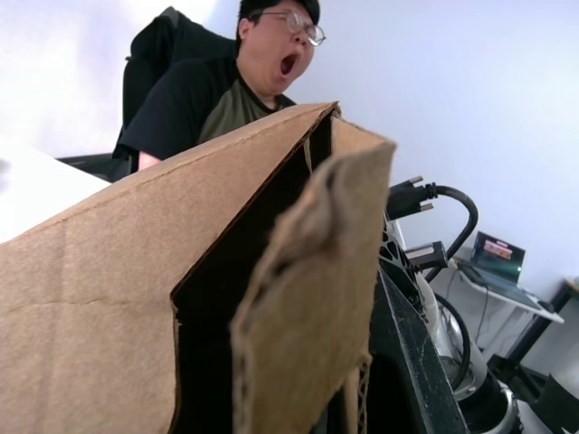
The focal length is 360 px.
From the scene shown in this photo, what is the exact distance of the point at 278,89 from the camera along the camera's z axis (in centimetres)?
91.6

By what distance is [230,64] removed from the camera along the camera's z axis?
0.909m

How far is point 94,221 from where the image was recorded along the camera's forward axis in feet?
0.204

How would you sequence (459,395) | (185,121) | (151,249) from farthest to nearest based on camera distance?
1. (185,121)
2. (459,395)
3. (151,249)

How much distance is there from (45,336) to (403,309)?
7.1cm

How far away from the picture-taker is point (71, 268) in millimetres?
63

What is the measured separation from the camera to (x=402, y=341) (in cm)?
7.1

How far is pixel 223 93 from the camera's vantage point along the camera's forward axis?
0.899 meters

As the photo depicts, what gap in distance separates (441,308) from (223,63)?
0.826 m

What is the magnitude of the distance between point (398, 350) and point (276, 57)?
3.017 ft

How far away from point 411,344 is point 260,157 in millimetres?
47

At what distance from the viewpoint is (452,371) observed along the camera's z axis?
269 millimetres

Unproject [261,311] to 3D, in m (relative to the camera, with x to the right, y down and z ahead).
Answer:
(-0.005, 0.015, 0.057)

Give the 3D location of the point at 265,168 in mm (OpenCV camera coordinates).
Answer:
(-4, -8, 62)

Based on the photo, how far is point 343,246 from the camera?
0.061m

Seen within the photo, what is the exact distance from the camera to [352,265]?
66 mm

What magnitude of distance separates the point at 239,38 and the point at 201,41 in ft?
0.363

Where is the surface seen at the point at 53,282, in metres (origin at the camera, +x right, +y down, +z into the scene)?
(-0.042, 0.012, 0.063)

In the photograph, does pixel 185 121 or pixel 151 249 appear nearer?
pixel 151 249

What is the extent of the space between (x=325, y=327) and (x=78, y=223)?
0.048m

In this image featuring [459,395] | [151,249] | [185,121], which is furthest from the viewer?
[185,121]

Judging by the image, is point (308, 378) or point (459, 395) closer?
point (308, 378)
